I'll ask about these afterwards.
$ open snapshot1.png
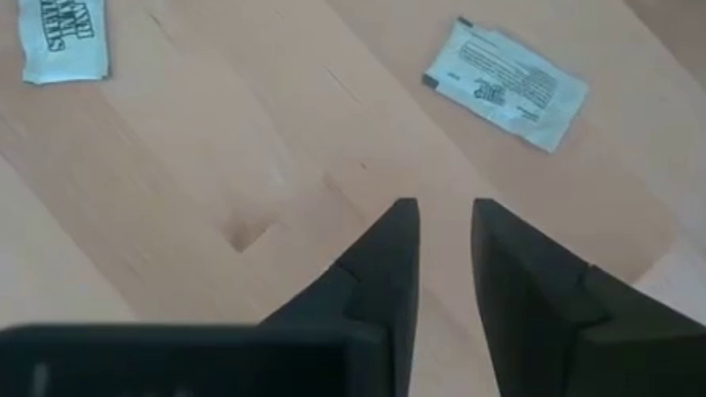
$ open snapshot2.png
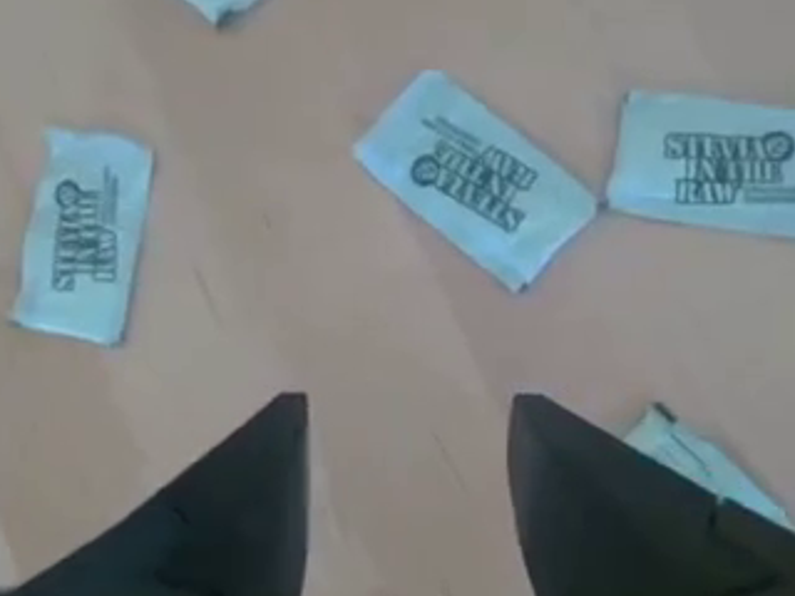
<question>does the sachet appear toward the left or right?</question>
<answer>left</answer>
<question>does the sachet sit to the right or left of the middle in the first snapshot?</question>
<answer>right</answer>
